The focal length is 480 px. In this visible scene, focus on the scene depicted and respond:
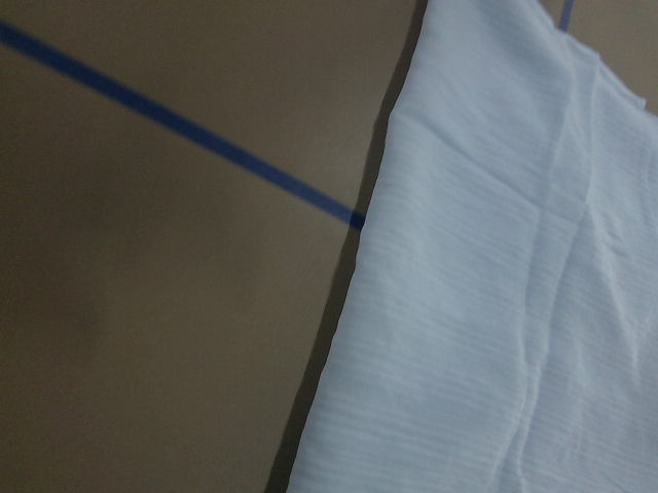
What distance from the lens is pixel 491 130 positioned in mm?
324

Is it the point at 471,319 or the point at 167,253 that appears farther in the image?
the point at 471,319

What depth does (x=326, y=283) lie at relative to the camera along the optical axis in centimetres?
25.9

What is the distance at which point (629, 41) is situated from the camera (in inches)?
16.73

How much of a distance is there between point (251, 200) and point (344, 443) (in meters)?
0.134

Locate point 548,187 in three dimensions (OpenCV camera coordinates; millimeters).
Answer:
(157, -45, 344)

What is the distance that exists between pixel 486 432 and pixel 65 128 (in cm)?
27.7

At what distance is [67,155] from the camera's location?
209 millimetres

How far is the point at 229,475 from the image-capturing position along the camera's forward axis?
0.743 feet

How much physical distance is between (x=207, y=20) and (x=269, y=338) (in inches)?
6.53

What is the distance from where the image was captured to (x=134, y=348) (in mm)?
213

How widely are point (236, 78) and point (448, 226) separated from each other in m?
0.150

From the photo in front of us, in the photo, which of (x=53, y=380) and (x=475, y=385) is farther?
(x=475, y=385)

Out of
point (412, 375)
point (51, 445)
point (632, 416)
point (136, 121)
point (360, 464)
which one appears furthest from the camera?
point (632, 416)

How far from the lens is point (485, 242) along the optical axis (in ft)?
1.011

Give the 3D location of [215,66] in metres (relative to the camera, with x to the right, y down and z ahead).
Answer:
(-0.058, -0.093, 0.244)

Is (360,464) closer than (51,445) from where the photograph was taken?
No

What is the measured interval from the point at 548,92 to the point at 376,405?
0.259 meters

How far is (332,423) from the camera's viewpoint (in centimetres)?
24.6

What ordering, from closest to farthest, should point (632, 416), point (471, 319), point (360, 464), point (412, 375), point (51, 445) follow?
point (51, 445) → point (360, 464) → point (412, 375) → point (471, 319) → point (632, 416)

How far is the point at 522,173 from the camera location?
0.334m

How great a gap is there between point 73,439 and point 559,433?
0.289 meters

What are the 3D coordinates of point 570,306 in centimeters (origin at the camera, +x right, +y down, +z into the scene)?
(17.0, 4.0, 33.7)
